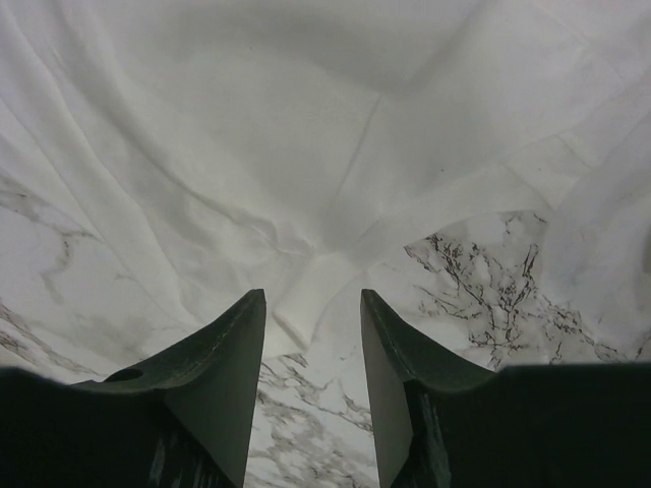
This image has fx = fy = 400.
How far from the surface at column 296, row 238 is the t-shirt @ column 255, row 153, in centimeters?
4.8 centimeters.
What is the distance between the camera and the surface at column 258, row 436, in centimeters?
31.5 centimeters.
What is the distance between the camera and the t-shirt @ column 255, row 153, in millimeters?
177 millimeters.
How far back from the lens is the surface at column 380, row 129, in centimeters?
16.9 centimeters.
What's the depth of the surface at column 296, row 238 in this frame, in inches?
8.0 inches.
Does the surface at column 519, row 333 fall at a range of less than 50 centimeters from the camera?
Yes.
